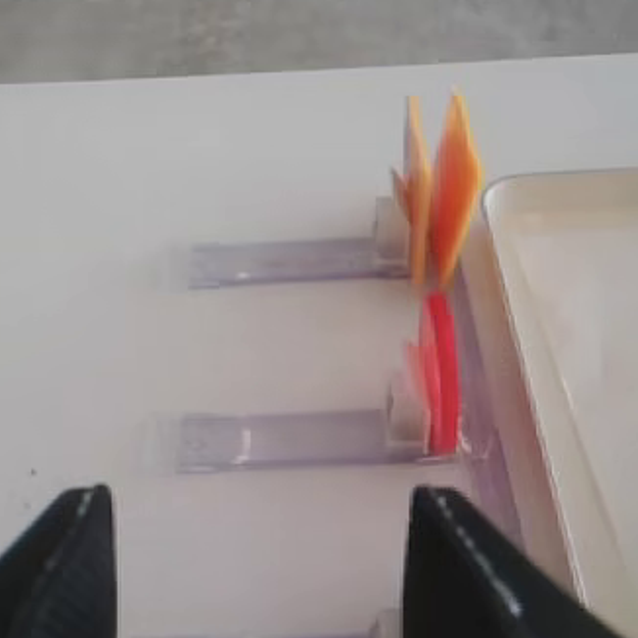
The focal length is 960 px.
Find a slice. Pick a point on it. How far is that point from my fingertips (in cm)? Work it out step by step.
Where the fingertips would meet: pixel (260, 525), depth ≈ 12.1 cm
Slice: pixel (456, 175), depth ≈ 51.8 cm
Forward = object depth − fingertip depth = 51.8 − 12.1 = 39.7 cm
Right of the fingertips ≈ 10.9 cm
Down from the fingertips ≈ -9.8 cm
Total distance = √(forward² + right² + down²) = √(39.7² + 10.9² + (-9.8)²) = 42.3 cm
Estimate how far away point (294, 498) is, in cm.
48.3
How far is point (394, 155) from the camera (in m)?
0.661
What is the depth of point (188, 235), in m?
0.621
